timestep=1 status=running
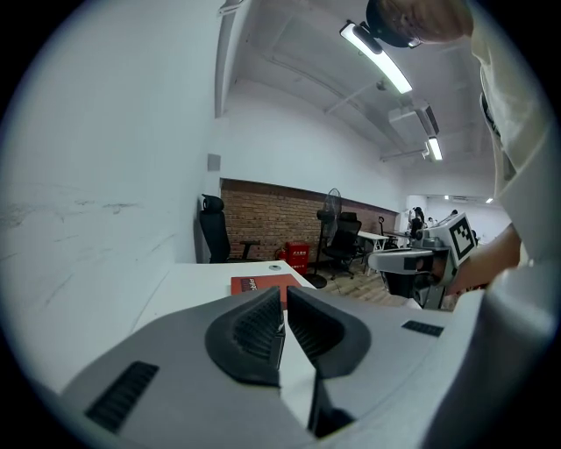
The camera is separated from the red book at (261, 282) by 1.5 ft.
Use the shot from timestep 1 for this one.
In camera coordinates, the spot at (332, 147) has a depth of 7.0 ft.
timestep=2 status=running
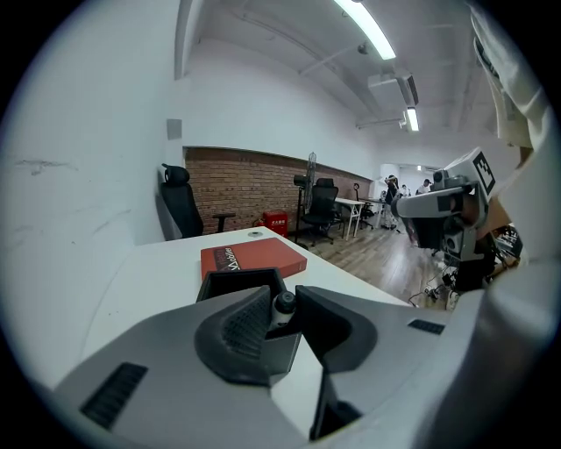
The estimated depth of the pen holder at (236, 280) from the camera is 0.5 ft.
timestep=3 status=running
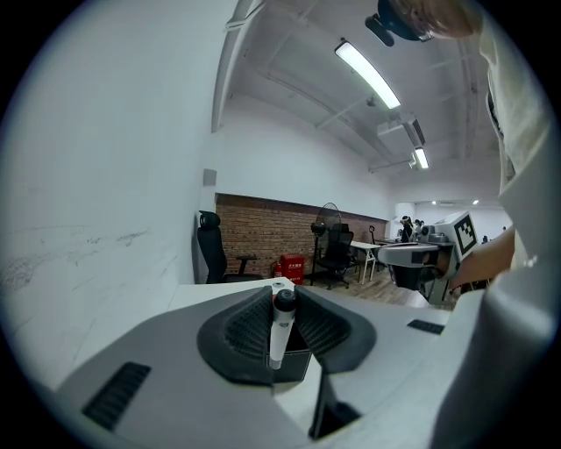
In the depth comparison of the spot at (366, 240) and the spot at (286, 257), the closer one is the spot at (286, 257).
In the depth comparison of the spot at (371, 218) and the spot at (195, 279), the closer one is the spot at (195, 279).
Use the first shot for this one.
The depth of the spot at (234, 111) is 4.7 ft.
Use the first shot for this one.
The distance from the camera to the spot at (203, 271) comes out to 1.7 ft.
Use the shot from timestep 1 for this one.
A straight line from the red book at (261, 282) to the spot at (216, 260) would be 2.7 ft long.
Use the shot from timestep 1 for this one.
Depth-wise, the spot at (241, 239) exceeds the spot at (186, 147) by 4.1 ft.
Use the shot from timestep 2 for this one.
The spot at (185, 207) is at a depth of 3.1 ft.
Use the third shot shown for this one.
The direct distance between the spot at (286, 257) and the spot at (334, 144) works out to 8.3 ft.
